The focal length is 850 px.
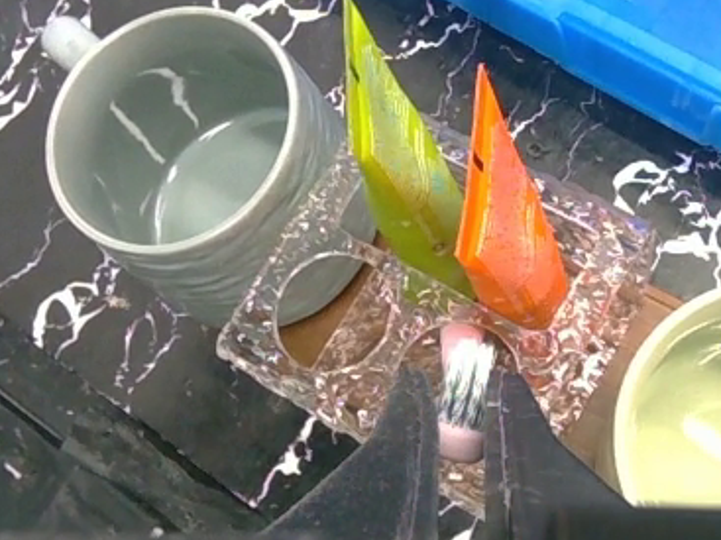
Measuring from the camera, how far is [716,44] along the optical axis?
14.39 inches

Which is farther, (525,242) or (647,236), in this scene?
(647,236)

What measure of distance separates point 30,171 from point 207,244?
0.211 metres

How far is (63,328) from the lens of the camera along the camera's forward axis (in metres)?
0.415

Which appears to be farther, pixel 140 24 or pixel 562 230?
pixel 140 24

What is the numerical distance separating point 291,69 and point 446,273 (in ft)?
0.287

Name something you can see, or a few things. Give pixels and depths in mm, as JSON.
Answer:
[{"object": "green tube", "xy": [393, 163], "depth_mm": 218}, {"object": "holder", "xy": [323, 317], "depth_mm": 269}, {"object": "orange tube", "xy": [505, 215], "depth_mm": 203}]

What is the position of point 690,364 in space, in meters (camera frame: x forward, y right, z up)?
(0.274, 0.111, -0.032)

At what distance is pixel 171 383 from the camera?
1.281 ft

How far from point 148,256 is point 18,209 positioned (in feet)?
0.629

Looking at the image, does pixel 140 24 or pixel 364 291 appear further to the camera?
pixel 140 24

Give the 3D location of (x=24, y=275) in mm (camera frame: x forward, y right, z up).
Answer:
(430, -157, -3)

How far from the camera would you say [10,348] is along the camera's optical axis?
16.66 inches

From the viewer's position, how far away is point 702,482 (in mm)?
281

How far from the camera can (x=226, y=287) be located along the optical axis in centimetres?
30.2

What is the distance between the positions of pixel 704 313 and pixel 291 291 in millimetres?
124

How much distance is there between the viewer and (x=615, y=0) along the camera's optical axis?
15.19 inches

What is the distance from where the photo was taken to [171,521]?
0.378m
